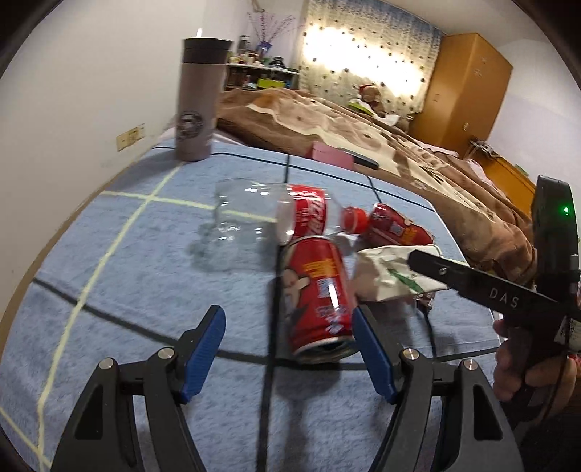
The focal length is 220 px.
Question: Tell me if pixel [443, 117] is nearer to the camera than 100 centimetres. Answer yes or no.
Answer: No

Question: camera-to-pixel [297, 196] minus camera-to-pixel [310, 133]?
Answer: -48.2 centimetres

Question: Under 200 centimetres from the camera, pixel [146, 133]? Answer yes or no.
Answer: Yes

